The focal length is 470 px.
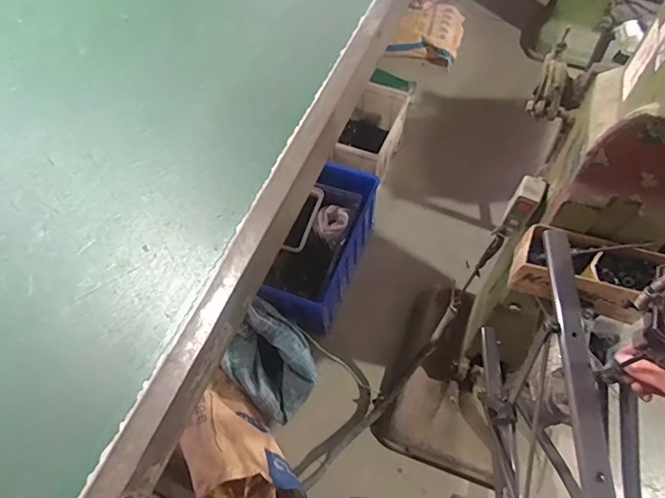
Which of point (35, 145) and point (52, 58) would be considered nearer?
point (35, 145)

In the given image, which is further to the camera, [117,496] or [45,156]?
[45,156]

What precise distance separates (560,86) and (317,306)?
0.918m

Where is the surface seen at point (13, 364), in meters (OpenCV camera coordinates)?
(-0.487, 0.177, 0.719)

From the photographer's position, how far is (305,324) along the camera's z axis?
1453mm

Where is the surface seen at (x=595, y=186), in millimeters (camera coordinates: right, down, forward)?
(361, -85, 631)

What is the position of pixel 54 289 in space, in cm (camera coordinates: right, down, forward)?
(-45.9, 6.6, 77.7)

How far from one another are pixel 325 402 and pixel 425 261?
589 millimetres

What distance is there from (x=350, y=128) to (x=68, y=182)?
1.204m

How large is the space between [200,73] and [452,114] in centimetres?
114.3

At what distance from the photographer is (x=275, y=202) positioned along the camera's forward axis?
0.844 m

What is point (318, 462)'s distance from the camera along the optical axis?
129.8 cm

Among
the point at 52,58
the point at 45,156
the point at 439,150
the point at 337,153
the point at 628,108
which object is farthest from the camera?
the point at 439,150

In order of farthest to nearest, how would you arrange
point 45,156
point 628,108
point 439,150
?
point 439,150, point 45,156, point 628,108

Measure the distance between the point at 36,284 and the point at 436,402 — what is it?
103.7 centimetres

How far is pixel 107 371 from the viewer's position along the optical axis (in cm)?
70.0

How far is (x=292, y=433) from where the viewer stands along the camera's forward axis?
4.321 ft

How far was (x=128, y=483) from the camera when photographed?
0.625 metres

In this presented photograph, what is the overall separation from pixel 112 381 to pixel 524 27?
2413mm

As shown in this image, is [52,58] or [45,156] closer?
[45,156]

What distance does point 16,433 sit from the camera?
668 millimetres

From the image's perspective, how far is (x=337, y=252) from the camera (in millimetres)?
1514

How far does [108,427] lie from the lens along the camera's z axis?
0.666 meters
